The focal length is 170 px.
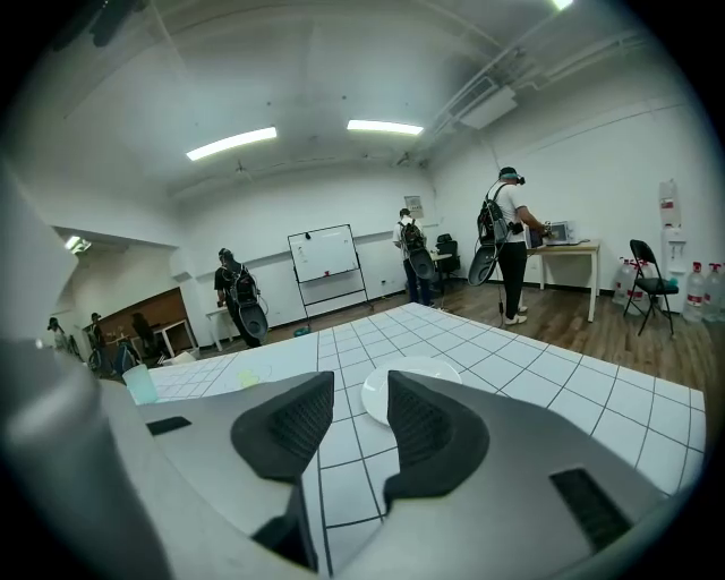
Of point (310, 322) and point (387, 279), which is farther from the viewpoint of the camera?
point (387, 279)

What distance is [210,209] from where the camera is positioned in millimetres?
2626

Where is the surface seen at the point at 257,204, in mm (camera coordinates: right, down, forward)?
(-2022, -1640, 2918)

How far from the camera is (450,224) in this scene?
3667mm

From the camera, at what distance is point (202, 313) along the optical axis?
2.727m

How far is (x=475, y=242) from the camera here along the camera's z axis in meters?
3.157

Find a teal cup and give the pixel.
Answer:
(141, 383)

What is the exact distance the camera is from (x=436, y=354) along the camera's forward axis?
1.044ft

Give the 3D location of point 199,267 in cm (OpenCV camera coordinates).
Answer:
(-319.5, -38.1, 268.2)

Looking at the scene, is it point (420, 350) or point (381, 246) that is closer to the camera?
point (420, 350)

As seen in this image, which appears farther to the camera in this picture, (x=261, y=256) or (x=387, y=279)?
(x=387, y=279)

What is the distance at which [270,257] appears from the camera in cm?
311.4

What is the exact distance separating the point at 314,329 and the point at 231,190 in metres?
3.238

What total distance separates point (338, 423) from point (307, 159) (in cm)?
389.7

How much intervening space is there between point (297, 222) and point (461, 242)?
358.5 centimetres

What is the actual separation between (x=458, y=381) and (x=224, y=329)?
4.042 m

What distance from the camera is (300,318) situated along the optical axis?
3390 mm

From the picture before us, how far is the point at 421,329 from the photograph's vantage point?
44.7 cm
